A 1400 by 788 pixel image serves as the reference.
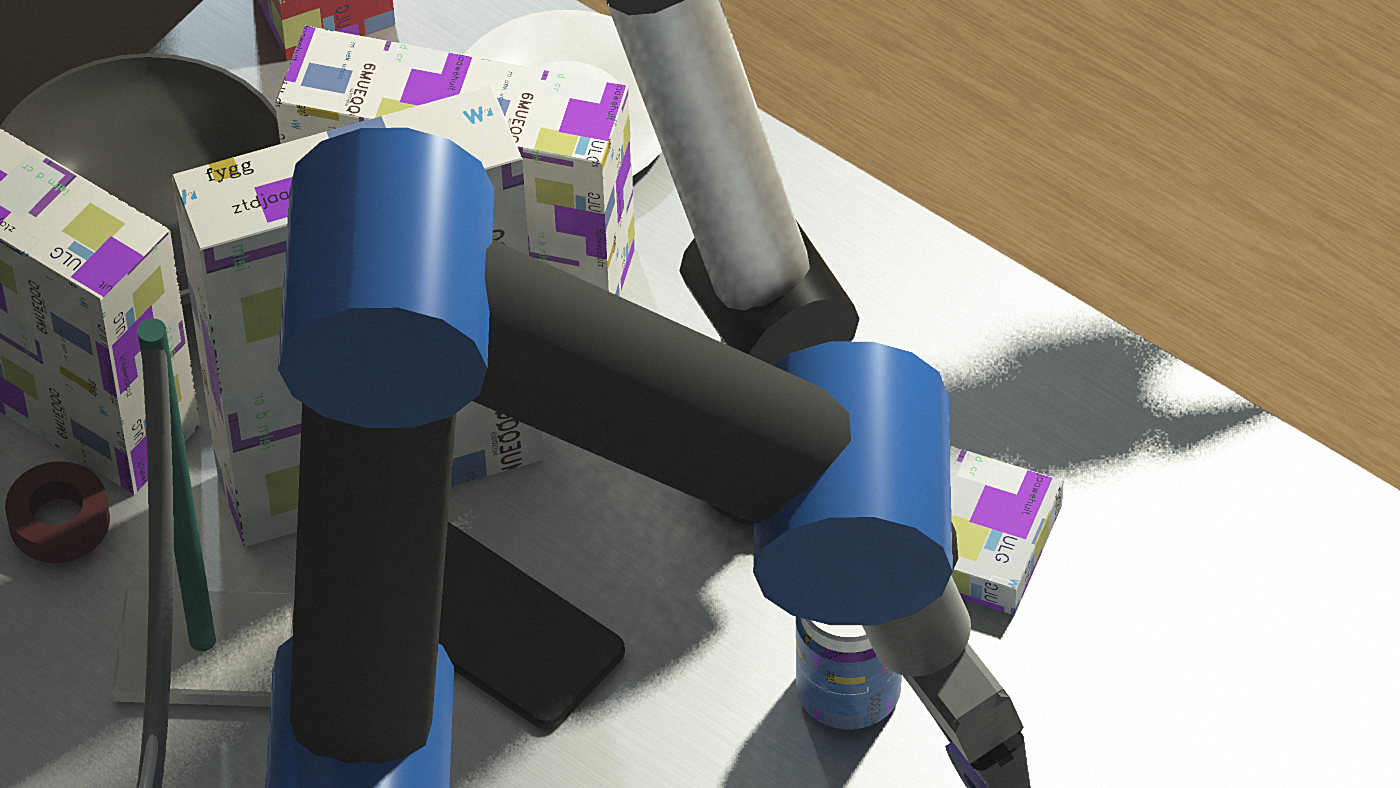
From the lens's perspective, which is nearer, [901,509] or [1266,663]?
[901,509]

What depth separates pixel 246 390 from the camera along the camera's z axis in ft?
10.569

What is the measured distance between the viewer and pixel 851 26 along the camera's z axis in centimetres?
435.9

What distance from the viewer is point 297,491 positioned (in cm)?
331.6

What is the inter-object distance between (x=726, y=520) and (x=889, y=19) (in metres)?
1.085

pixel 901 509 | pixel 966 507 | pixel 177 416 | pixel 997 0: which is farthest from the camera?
pixel 997 0

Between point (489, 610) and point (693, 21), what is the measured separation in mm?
489

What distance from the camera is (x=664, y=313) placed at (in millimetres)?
3437

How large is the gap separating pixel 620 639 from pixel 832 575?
463 millimetres

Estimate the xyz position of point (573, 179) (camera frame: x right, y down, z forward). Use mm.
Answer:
(-74, -126, 3323)

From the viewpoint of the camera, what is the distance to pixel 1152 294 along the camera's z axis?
13.794ft

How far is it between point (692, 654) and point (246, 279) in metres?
0.362

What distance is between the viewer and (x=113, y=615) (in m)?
3.317

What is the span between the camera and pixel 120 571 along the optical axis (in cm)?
333.5

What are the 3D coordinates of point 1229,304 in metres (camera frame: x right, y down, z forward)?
(0.393, -0.066, 4.198)

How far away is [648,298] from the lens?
3444 mm

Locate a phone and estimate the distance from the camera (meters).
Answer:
(519, 635), 3.293 meters

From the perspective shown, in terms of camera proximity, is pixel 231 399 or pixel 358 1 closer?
pixel 231 399
